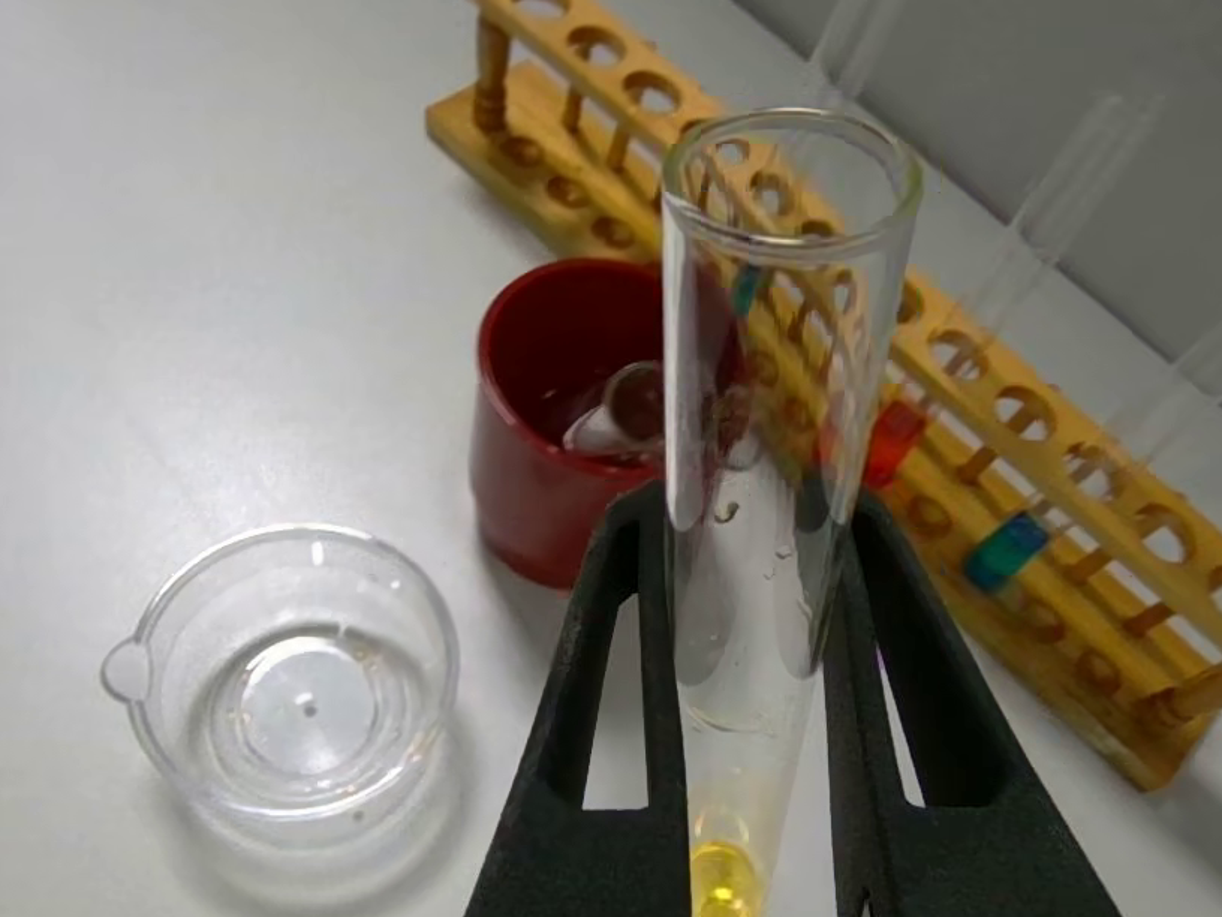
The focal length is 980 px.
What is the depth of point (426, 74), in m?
0.46
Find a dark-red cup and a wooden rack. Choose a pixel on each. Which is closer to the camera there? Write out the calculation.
Dark-red cup: at (569, 327), depth ≈ 32.1 cm
Wooden rack: at (1149, 631), depth ≈ 38.8 cm
Compare the depths: 32.1 < 38.8
Closer to the camera: dark-red cup
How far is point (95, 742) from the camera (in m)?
0.29
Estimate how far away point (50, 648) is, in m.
0.30
